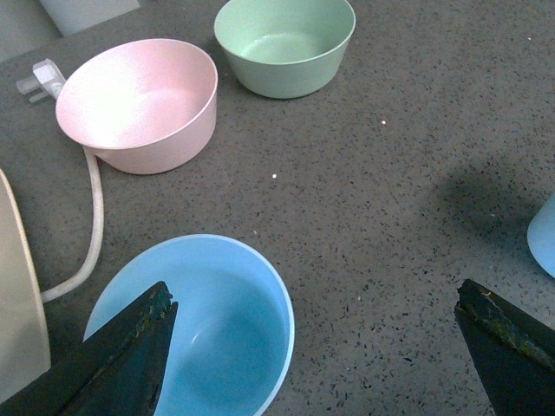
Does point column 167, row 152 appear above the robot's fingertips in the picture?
Yes.
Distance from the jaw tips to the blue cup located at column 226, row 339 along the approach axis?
6.1 centimetres along the approach axis.
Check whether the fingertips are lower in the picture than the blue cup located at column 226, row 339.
No.
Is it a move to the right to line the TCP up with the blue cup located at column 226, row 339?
no
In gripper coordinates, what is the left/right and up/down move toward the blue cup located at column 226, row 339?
The gripper should go 3.8 centimetres to the left and 9.5 centimetres down.
